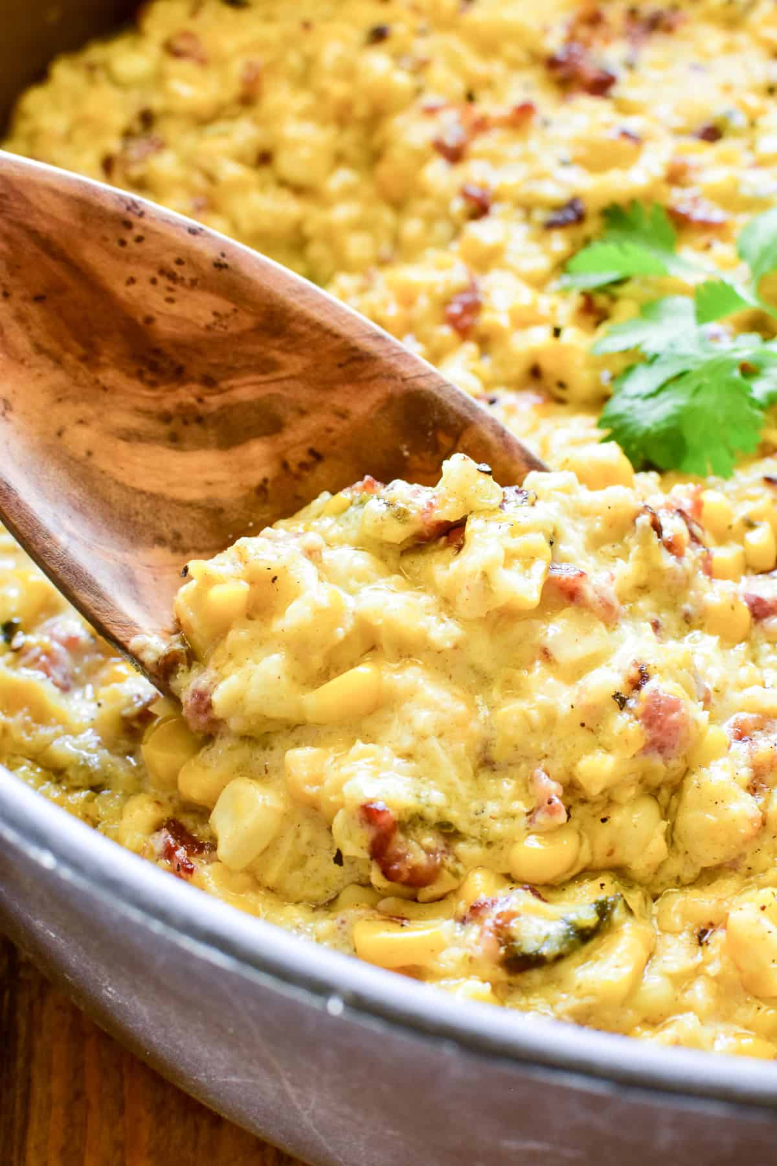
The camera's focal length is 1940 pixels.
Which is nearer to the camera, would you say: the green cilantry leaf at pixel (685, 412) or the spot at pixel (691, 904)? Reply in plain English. Looking at the green cilantry leaf at pixel (685, 412) and the spot at pixel (691, 904), the camera sits closer to the spot at pixel (691, 904).
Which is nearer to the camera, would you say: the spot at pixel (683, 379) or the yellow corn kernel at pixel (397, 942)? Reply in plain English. Looking at the spot at pixel (683, 379) and the yellow corn kernel at pixel (397, 942), the camera sits closer to the yellow corn kernel at pixel (397, 942).
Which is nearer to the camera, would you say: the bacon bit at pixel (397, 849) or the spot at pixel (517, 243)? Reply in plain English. Looking at the bacon bit at pixel (397, 849) and the spot at pixel (517, 243), the camera sits closer to the bacon bit at pixel (397, 849).
